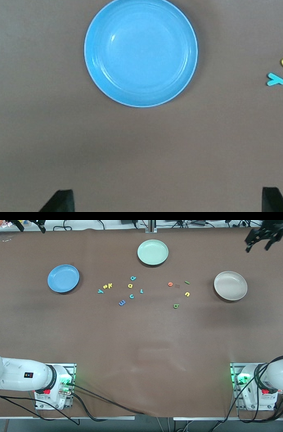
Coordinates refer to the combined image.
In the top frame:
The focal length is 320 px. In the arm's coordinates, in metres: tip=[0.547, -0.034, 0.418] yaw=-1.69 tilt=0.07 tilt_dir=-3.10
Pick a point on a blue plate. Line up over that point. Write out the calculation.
Blue plate: at (141, 50)
Spot straight below the gripper: (181, 73)
Error right in the image ≈ -0.072 m
Error up in the image ≈ 0.043 m
Image right, in the arm's axes = (cos(yaw), sin(yaw)) = (cos(-1.69), sin(-1.69)) = (-0.119, -0.993)
Image up, in the arm's axes = (-sin(yaw), cos(yaw)) = (0.993, -0.119)
Move = error right · image right + error up · image up = -0.072 · (-0.119, -0.993) + 0.043 · (0.993, -0.119) = (0.051, 0.066) m
New position = tip + move = (0.547, -0.034) + (0.051, 0.066) = (0.598, 0.032) m
Distance to move = √(0.051² + 0.066²) = 0.083 m
Lined up before the move (within 0.02 m)? 0.083 ≥ 0.02, so no
